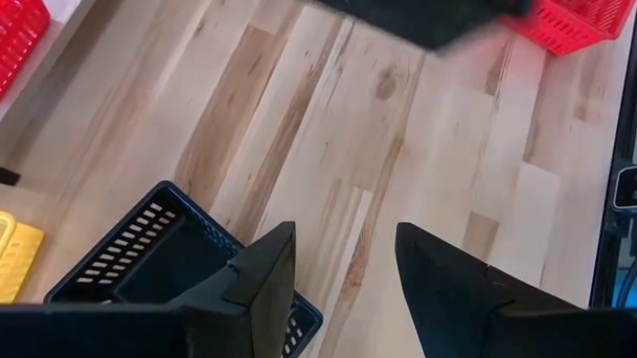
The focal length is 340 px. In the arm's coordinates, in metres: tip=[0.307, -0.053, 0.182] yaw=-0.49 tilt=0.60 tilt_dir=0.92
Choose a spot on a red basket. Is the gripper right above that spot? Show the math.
Red basket: pixel (16, 9)
Where the gripper would land: (309, 256)
Gap right in the picture ≈ -0.213 m
Gap up in the picture ≈ 0.166 m
Picture right, in the arm's axes = (cos(yaw), sin(yaw)) = (cos(-0.49), sin(-0.49)) = (0.882, -0.471)
Picture up, in the arm's axes = (-sin(yaw), cos(yaw)) = (0.471, 0.882)
Move = gap right · picture right + gap up · picture up = -0.213 · (0.882, -0.471) + 0.166 · (0.471, 0.882) = (-0.110, 0.247) m
Target = tip + move = (0.307, -0.053) + (-0.110, 0.247) = (0.197, 0.194) m
Distance to move = √((-0.110)² + 0.247²) = 0.270 m
Lined up (within 0.02 m)? 0.270 ≥ 0.02, so no
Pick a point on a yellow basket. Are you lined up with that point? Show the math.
Yellow basket: pixel (13, 239)
Where the gripper would land: (309, 256)
Gap right in the picture ≈ -0.213 m
Gap up in the picture ≈ 0.010 m
Picture right, in the arm's axes = (cos(yaw), sin(yaw)) = (cos(-0.49), sin(-0.49)) = (0.882, -0.471)
Picture up, in the arm's axes = (-sin(yaw), cos(yaw)) = (0.471, 0.882)
Move = gap right · picture right + gap up · picture up = -0.213 · (0.882, -0.471) + 0.010 · (0.471, 0.882) = (-0.183, 0.109) m
Target = tip + move = (0.307, -0.053) + (-0.183, 0.109) = (0.124, 0.056) m
Distance to move = √((-0.183)² + 0.109²) = 0.213 m
Lined up (within 0.02 m)? 0.213 ≥ 0.02, so no
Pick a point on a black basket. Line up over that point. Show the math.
Black basket: pixel (166, 238)
Where the gripper would land: (309, 256)
Gap right in the picture ≈ -0.124 m
Gap up in the picture ≈ 0.016 m
Picture right, in the arm's axes = (cos(yaw), sin(yaw)) = (cos(-0.49), sin(-0.49)) = (0.882, -0.471)
Picture up, in the arm's axes = (-sin(yaw), cos(yaw)) = (0.471, 0.882)
Move = gap right · picture right + gap up · picture up = -0.124 · (0.882, -0.471) + 0.016 · (0.471, 0.882) = (-0.102, 0.073) m
Target = tip + move = (0.307, -0.053) + (-0.102, 0.073) = (0.205, 0.020) m
Distance to move = √((-0.102)² + 0.073²) = 0.125 m
Lined up before the move (within 0.02 m)? 0.125 ≥ 0.02, so no
